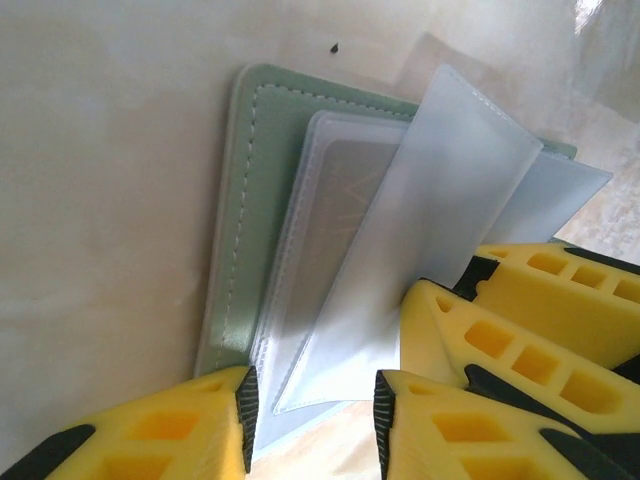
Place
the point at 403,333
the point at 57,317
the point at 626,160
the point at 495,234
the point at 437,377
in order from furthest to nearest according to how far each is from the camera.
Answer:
1. the point at 626,160
2. the point at 495,234
3. the point at 403,333
4. the point at 437,377
5. the point at 57,317

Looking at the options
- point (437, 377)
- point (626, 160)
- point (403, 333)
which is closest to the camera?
point (437, 377)

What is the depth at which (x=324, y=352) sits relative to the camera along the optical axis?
0.110 meters

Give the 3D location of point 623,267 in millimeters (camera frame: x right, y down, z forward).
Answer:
(95, 7, 120)

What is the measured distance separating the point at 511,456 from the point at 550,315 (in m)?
0.077

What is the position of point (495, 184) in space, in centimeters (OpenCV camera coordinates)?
(5.3, -1.7, 11.5)

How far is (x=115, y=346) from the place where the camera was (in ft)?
0.246

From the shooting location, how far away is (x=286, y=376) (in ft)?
0.348

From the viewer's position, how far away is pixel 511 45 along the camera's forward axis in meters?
0.112

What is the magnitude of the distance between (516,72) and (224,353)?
0.385 ft

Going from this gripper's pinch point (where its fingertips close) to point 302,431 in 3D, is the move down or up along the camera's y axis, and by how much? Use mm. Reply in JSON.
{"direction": "down", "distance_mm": 30}

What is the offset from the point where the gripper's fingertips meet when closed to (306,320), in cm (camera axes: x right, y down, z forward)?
(-0.3, -1.5, 0.5)

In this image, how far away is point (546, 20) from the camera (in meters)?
0.117

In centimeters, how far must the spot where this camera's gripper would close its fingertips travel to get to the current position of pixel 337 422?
6.8

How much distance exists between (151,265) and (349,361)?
7.2 cm

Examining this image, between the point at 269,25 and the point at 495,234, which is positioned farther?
the point at 495,234

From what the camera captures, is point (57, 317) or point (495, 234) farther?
point (495, 234)

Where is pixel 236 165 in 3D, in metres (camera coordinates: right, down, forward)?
(-0.014, -0.014, 0.072)

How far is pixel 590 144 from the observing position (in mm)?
188

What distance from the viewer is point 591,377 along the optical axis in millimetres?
87

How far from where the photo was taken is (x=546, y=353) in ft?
0.305

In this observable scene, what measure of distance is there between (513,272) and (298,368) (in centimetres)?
7.3

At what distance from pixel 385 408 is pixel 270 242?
4.3 centimetres

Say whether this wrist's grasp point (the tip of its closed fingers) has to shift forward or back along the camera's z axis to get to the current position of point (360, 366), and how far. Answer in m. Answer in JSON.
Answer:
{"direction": "forward", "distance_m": 0.034}

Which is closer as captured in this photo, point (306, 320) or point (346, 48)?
point (346, 48)

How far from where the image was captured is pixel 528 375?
3.75 inches

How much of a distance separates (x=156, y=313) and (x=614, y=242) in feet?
1.261
